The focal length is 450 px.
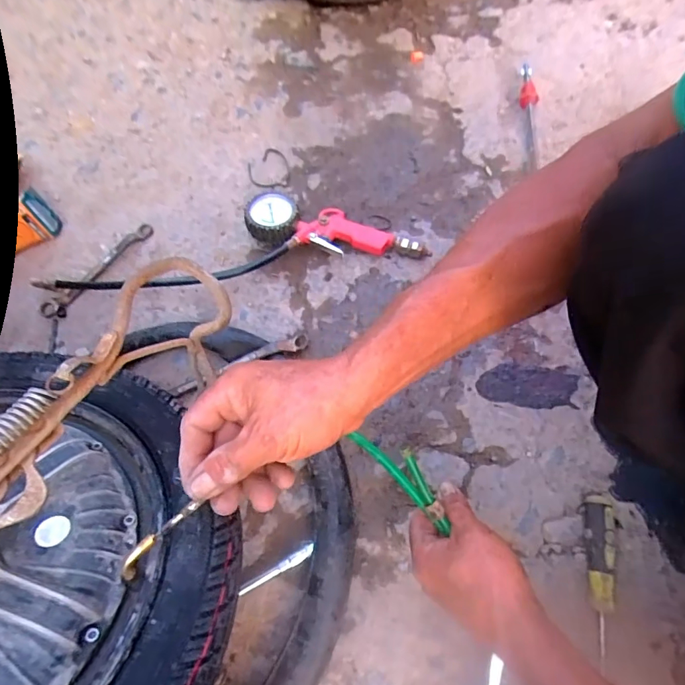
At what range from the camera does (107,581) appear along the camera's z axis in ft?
0.919

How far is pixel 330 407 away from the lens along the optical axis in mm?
286

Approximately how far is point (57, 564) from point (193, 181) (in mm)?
556

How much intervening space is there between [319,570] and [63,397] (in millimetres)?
291

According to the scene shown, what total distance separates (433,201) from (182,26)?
0.614 meters

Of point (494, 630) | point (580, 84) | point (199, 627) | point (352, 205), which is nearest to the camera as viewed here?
point (199, 627)

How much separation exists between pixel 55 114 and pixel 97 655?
825 mm

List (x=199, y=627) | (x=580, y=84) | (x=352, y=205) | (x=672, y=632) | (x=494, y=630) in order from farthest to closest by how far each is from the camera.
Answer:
(x=580, y=84) > (x=352, y=205) > (x=672, y=632) > (x=494, y=630) > (x=199, y=627)

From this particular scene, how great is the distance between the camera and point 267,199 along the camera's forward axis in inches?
24.33

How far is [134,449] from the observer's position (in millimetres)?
349

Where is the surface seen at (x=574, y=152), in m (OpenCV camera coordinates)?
(0.159, -0.131, 0.312)

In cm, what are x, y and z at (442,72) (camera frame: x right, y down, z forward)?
(16.3, -44.2, 74.3)

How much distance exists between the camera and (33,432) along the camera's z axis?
257mm

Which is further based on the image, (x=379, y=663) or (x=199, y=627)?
(x=379, y=663)

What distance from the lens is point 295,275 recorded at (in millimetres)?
607

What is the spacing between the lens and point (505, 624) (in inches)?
12.31

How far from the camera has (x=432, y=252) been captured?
23.75 inches

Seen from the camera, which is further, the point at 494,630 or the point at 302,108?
the point at 302,108

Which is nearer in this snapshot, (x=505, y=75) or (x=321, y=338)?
(x=321, y=338)

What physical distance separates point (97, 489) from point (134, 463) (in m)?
0.035

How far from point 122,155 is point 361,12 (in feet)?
1.594

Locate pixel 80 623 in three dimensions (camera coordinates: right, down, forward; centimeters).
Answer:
(-14.9, 16.0, 25.8)

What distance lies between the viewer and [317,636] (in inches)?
16.60
